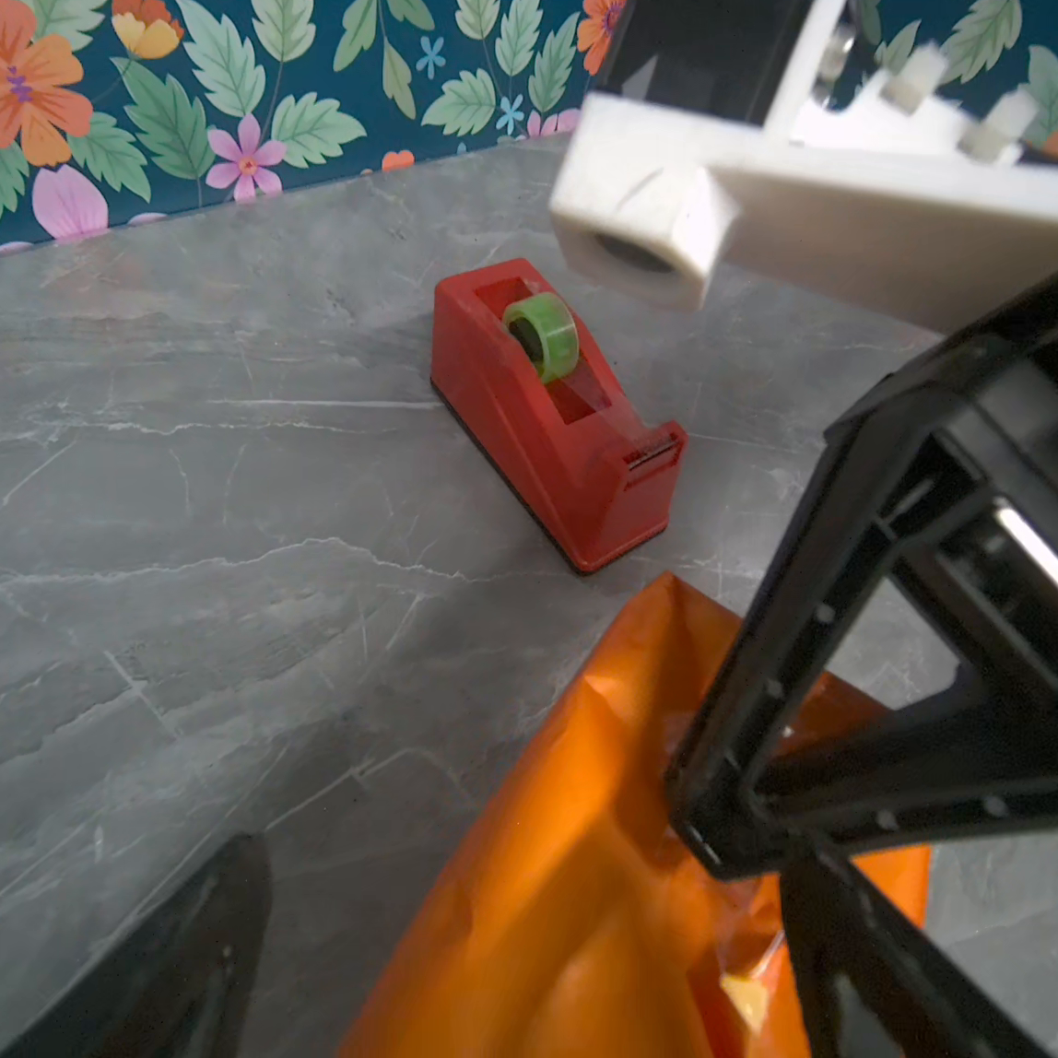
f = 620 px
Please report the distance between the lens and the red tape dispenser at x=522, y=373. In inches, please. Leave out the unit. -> 12
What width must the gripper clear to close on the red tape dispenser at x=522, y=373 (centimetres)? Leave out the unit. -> 7
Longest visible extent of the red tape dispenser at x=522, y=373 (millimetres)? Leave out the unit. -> 162
